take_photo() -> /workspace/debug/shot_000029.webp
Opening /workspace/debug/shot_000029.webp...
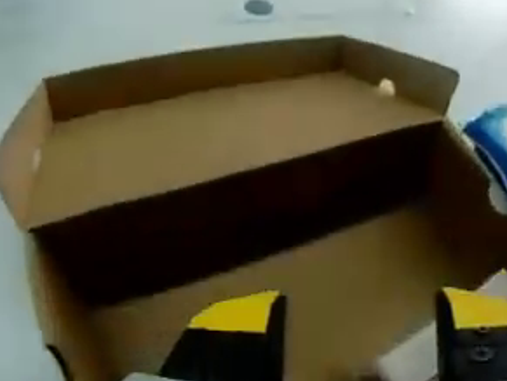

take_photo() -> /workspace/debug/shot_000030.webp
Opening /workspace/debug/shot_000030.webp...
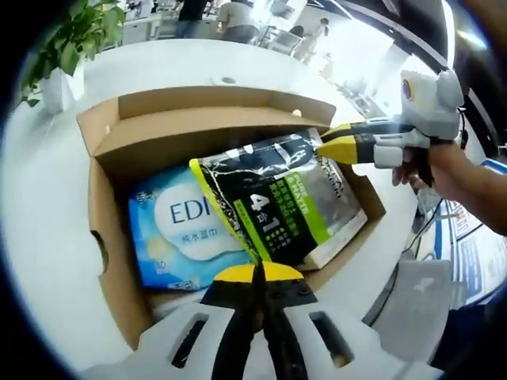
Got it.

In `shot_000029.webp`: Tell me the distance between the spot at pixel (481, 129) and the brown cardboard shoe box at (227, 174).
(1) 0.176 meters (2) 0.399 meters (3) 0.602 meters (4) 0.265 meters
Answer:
4
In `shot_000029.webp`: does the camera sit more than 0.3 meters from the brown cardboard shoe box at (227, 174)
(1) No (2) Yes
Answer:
1
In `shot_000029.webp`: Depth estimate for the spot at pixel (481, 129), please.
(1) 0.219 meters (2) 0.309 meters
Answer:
2
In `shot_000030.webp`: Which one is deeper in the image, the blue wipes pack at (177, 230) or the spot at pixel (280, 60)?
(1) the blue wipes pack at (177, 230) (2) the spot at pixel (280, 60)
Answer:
2
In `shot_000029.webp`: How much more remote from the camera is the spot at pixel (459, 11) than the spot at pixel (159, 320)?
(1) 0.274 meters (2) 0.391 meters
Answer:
1
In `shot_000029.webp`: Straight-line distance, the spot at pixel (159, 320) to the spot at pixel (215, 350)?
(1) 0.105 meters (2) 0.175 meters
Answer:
2
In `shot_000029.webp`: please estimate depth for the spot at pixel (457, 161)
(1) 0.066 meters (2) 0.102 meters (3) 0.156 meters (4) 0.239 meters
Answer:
4
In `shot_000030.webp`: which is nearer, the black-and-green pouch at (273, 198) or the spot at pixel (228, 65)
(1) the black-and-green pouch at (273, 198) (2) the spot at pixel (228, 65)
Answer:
1
